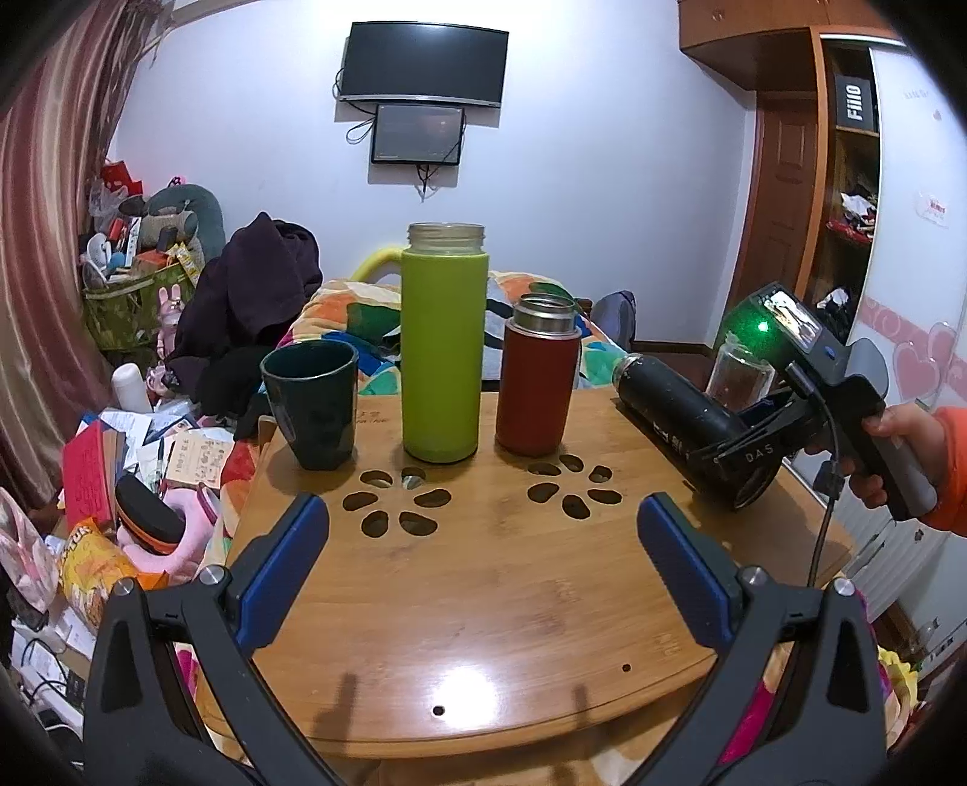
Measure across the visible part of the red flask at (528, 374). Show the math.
Physical size ≈ 5.8 cm
Endpoints: (501, 371), (575, 379)
Apparent size = √((575 - 501)² + (379 - 371)²) = 74 px
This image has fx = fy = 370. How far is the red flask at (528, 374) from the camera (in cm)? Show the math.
Depth = focal length · physical size / apparent size = 370 · 5.8 / 74 = 29.0 cm
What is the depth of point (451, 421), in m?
0.280
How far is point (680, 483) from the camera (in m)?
0.288
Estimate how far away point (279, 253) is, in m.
0.802
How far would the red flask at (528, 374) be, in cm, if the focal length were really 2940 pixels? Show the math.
Depth = focal length · physical size / apparent size = 2940 · 5.8 / 74 = 230.4 cm
